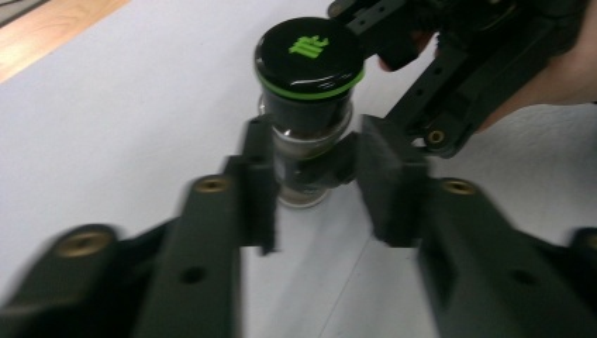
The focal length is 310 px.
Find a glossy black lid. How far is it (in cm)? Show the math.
Pixel: (310, 57)
Opposite edges: (255, 58), (362, 58)
Size in the image = 362 - 255 = 107 px
Real size ≈ 3.8 cm
Distance from the camera = focal length * real size / size in the image = 310 * 3.8 / 107 = 11.0 cm
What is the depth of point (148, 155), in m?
0.209
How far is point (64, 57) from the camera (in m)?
0.251
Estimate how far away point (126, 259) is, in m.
0.064
